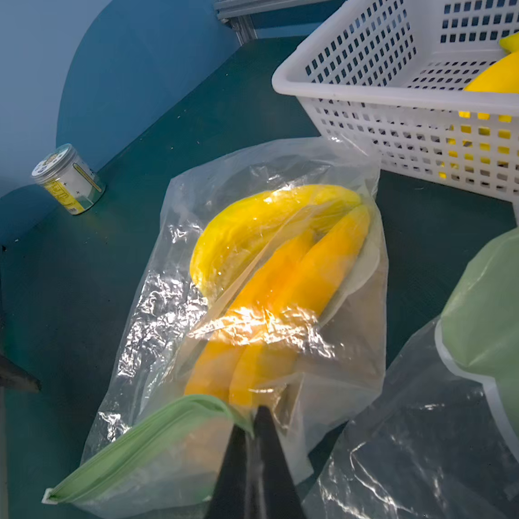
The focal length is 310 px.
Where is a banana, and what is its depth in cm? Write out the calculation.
Location: (248, 223)
Endpoints: (190, 271), (333, 185)
Apparent span = sqrt((333 - 190)^2 + (271 - 185)^2) = 167 px
Actual span ≈ 13.5 cm
Distance = focal length * actual span / apparent span = 310 * 13.5 / 167 = 25.1 cm
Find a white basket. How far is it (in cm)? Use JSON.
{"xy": [379, 73], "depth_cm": 35.5}
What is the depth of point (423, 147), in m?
0.245
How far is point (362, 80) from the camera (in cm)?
34.6
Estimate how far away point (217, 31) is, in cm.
70.2
